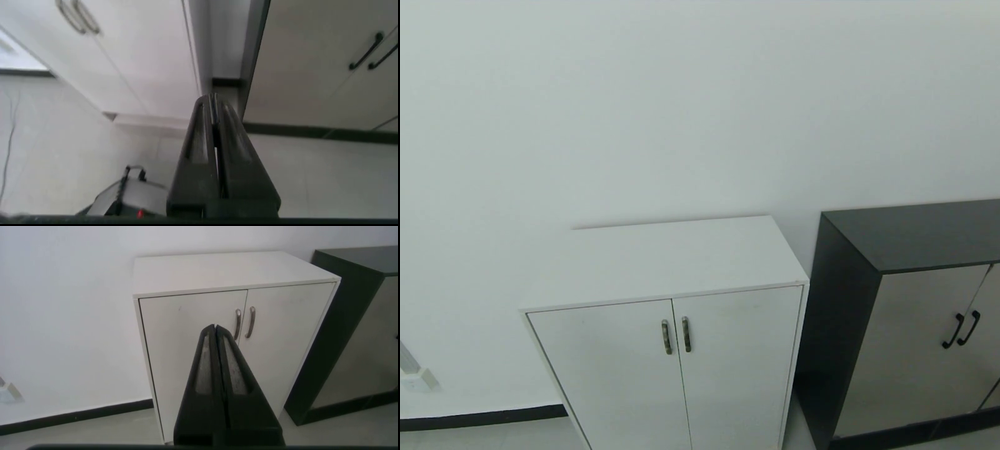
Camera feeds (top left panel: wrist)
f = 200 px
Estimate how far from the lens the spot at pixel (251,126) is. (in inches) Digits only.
42.7
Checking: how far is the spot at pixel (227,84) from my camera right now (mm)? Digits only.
1267
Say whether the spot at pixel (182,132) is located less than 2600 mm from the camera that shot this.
yes
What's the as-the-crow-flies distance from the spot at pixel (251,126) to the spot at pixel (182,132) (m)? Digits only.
0.375
